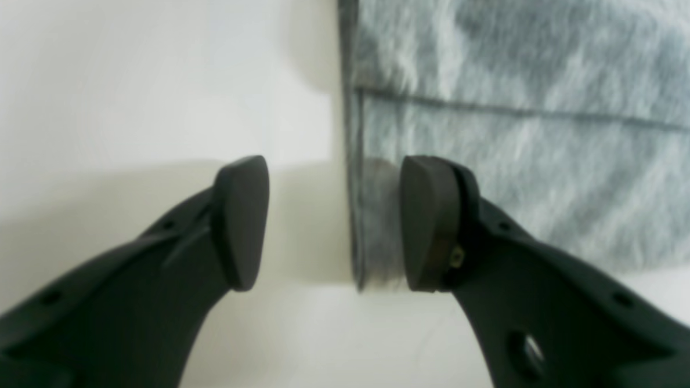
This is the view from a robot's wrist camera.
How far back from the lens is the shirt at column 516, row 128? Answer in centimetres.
Close to 12.6 cm.
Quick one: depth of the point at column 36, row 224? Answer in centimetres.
About 12.2 cm from the camera.
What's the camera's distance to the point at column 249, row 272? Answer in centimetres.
Approximately 9.6 cm.
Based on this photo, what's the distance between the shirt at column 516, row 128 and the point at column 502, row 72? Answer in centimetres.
Roughly 2.3 cm in a straight line.
